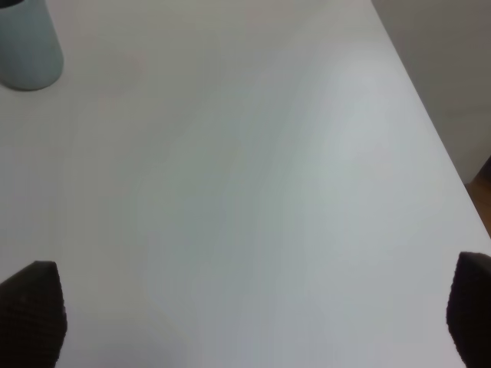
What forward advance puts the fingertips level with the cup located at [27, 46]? 31.0 centimeters
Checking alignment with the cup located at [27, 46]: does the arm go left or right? Left
